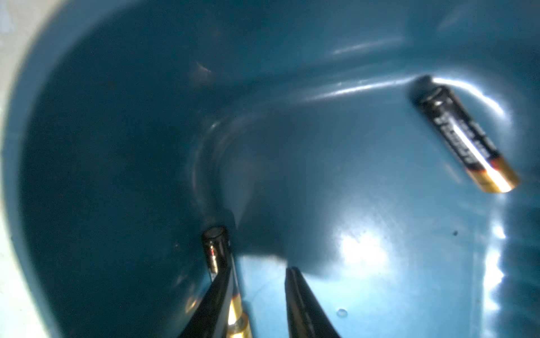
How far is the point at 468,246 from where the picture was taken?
0.272 feet

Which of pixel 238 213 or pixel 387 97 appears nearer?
pixel 387 97

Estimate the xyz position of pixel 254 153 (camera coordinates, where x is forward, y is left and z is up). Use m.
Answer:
(0.090, 0.004, 0.007)

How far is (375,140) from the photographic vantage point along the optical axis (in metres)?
0.080

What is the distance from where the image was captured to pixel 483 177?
73 millimetres

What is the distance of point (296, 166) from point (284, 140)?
1.3cm

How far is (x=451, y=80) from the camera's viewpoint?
0.071 m

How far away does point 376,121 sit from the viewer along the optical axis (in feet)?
0.258

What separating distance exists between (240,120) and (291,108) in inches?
0.94

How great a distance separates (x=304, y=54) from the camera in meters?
0.069

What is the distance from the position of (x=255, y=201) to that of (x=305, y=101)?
1.97 inches

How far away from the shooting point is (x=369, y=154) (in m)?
0.082

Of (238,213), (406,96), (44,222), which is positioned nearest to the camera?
(44,222)

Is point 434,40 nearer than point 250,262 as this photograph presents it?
Yes

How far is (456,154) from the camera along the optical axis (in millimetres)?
75

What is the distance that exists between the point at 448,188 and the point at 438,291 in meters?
0.048

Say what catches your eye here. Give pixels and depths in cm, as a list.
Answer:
- black battery [215, 249]: 9.0 cm

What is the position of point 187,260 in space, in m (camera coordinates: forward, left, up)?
(0.086, 0.035, -0.039)
